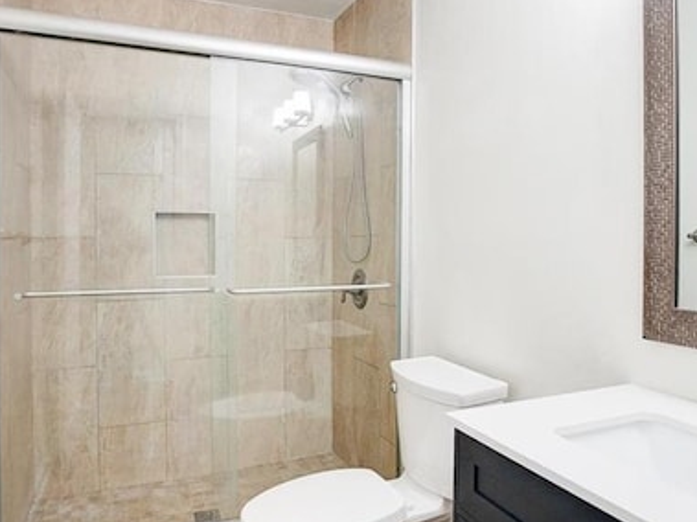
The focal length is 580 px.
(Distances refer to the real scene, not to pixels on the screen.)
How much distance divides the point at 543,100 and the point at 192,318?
4.99 feet

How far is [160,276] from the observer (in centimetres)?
234

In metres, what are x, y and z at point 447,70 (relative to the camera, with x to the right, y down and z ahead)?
(0.36, -0.69, 2.12)

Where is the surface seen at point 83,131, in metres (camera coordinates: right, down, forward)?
(-1.04, -0.51, 2.40)

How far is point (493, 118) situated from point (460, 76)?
0.28 m

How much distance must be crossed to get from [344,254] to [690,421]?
1.56m

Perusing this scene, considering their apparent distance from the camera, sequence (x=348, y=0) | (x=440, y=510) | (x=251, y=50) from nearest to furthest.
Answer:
(x=440, y=510)
(x=251, y=50)
(x=348, y=0)

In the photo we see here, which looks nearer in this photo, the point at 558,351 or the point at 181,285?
the point at 558,351

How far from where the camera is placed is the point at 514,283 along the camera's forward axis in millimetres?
1730

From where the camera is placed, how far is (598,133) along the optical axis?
4.70 feet

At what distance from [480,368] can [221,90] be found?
1383mm

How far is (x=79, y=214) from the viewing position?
236cm

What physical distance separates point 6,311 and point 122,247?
50 centimetres

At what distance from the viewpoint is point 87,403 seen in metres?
2.48

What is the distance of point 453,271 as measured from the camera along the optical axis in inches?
82.1

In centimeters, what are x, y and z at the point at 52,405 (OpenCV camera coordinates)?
(-120, 59, 243)

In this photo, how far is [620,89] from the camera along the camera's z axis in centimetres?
137

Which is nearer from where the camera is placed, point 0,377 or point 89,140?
point 0,377

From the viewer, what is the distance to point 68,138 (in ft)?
7.81

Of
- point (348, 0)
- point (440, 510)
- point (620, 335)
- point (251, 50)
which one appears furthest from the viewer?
point (348, 0)

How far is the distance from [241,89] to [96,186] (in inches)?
27.9

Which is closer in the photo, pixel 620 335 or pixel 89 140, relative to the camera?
pixel 620 335

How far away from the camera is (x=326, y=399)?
254 centimetres
